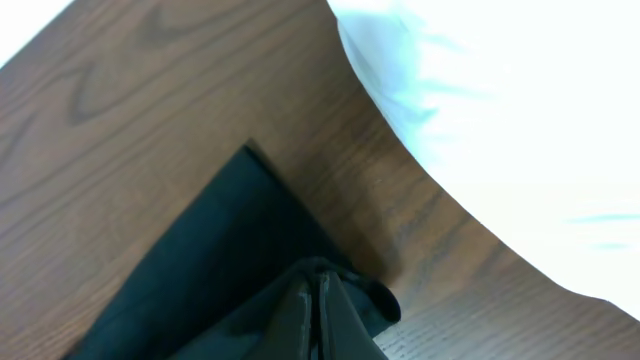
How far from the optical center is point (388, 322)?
0.187 m

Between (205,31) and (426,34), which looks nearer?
(426,34)

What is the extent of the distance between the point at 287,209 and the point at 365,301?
7.3cm

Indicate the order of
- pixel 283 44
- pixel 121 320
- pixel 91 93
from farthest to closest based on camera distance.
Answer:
1. pixel 91 93
2. pixel 121 320
3. pixel 283 44

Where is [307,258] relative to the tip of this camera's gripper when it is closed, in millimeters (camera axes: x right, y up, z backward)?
(-6, -15, -108)

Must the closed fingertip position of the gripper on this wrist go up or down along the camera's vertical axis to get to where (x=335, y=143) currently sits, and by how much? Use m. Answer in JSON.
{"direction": "up", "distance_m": 0.057}

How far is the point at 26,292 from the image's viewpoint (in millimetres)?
265

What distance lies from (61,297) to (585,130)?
371 mm

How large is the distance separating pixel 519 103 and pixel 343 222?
11.6cm

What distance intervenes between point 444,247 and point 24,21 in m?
0.370

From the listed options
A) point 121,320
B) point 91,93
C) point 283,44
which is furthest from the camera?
point 91,93

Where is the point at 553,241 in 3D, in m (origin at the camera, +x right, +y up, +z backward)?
(0.122, -0.033, -0.166)

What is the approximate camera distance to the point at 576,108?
16.4 centimetres

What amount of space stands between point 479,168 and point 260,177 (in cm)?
13.2

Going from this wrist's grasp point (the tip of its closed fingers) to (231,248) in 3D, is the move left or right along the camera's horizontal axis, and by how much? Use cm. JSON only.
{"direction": "left", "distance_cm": 5.7}

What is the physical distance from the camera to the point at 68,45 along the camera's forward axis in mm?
270

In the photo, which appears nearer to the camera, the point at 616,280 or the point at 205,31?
the point at 616,280

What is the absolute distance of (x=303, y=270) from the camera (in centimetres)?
20.1

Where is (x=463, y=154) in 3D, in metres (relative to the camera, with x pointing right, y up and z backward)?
(0.081, 0.013, -0.180)

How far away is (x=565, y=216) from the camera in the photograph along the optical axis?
0.541 ft

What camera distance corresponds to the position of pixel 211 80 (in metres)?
0.230

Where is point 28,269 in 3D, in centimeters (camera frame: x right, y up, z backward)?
(-23.9, -7.5, -26.6)

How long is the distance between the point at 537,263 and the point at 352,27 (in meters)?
0.167

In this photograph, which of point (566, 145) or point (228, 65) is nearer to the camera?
point (566, 145)

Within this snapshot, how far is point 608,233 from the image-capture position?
0.523ft

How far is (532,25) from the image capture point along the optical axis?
0.556 ft

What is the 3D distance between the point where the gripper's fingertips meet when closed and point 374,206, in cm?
10.7
